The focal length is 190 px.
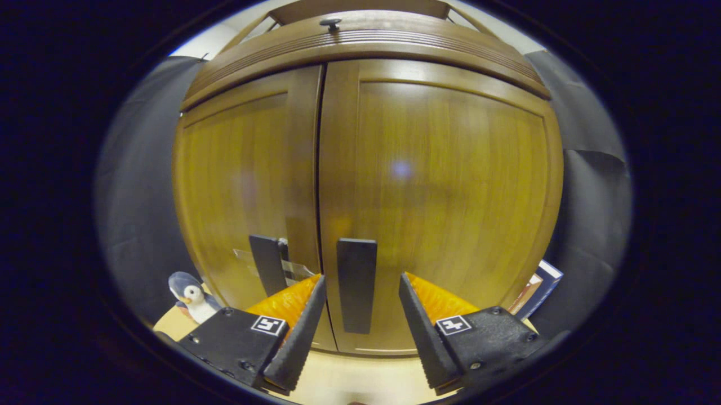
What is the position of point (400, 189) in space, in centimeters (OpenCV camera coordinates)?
(3.2, -1.6, 14.7)

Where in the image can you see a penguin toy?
[192,293]

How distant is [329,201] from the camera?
157mm

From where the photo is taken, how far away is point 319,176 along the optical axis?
155 mm

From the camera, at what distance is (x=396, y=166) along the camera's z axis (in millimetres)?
143

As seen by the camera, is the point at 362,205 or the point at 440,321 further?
the point at 362,205

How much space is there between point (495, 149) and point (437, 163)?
0.064 meters

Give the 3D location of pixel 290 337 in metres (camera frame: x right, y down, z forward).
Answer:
(-0.035, 0.074, 0.062)

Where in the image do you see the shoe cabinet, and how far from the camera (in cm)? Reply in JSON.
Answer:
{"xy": [427, 169], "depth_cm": 14.0}

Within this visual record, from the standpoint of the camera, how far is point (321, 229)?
166 millimetres

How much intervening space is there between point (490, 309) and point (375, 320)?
17.6cm

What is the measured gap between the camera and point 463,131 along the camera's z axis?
0.127 m

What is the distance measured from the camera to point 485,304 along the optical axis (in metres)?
0.176

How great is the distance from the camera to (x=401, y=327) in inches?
7.75

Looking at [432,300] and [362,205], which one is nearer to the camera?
[432,300]

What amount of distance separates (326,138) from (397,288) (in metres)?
0.183

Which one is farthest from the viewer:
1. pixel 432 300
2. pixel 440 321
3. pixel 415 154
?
pixel 415 154

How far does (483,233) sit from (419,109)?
0.143 metres

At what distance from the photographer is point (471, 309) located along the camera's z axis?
0.078 metres
